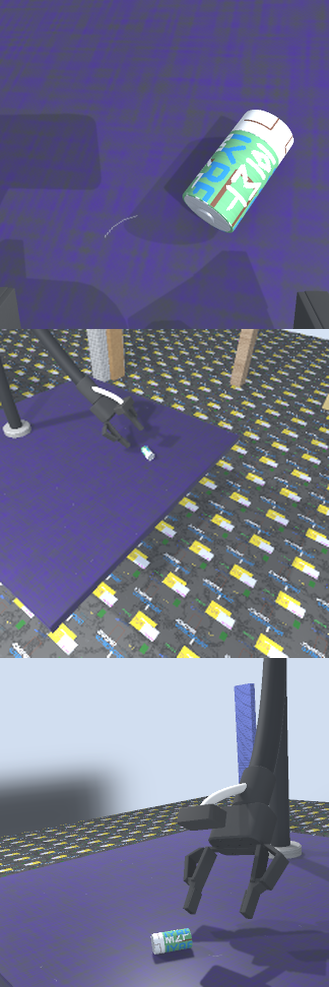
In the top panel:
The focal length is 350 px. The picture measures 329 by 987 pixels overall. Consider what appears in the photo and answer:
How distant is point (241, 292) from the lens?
0.460 feet

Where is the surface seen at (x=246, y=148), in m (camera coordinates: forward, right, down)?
(0.143, 0.034, -0.007)

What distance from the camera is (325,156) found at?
0.162m

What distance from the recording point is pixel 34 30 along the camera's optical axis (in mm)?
253

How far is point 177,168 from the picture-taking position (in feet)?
0.573

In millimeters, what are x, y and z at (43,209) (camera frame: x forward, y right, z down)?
(178, -61, 23)

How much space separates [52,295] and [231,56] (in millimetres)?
158

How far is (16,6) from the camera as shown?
0.894ft

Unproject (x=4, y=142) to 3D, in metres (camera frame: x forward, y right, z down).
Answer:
(0.206, -0.092, -0.013)

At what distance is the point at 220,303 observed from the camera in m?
0.140

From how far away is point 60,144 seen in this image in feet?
0.646

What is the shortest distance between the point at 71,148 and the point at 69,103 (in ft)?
0.109

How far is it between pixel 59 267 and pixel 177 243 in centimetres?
5.5

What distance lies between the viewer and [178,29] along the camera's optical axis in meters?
0.225

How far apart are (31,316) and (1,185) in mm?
73

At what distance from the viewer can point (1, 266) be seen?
167 mm
